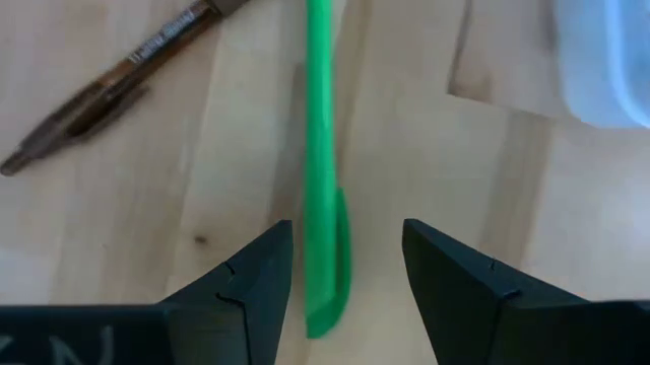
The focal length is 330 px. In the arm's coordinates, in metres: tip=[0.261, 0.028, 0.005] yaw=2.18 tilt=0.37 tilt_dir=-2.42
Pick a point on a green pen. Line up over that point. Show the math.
Green pen: at (324, 152)
Spot straight below the gripper: (353, 232)
Gap right in the image ≈ -0.011 m
Gap up in the image ≈ 0.028 m
Image right, in the arm's axes = (cos(yaw), sin(yaw)) = (cos(2.18), sin(2.18)) = (-0.572, 0.820)
Image up, in the arm's axes = (-sin(yaw), cos(yaw)) = (-0.820, -0.572)
Move = gap right × image right + gap up × image up = -0.011 × (-0.572, 0.820) + 0.028 × (-0.820, -0.572) = (-0.017, -0.025) m
Goal = tip + move = (0.261, 0.028) + (-0.017, -0.025) = (0.244, 0.003) m
Length of the move = √((-0.017)² + (-0.025)²) = 0.030 m
Lined up before the move (within 0.02 m)? 0.030 ≥ 0.02, so no
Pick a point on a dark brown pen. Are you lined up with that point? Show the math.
Dark brown pen: at (112, 91)
Spot straight below the gripper: (353, 232)
Gap right in the image ≈ -0.087 m
Gap up in the image ≈ 0.051 m
Image right, in the arm's axes = (cos(yaw), sin(yaw)) = (cos(2.18), sin(2.18)) = (-0.572, 0.820)
Image up, in the arm's axes = (-sin(yaw), cos(yaw)) = (-0.820, -0.572)
Move = gap right × image right + gap up × image up = -0.087 × (-0.572, 0.820) + 0.051 × (-0.820, -0.572) = (0.008, -0.101) m
Goal = tip + move = (0.261, 0.028) + (0.008, -0.101) = (0.269, -0.073) m
Length of the move = √(0.008² + (-0.101)²) = 0.101 m
Lined up (within 0.02 m)? 0.101 ≥ 0.02, so no
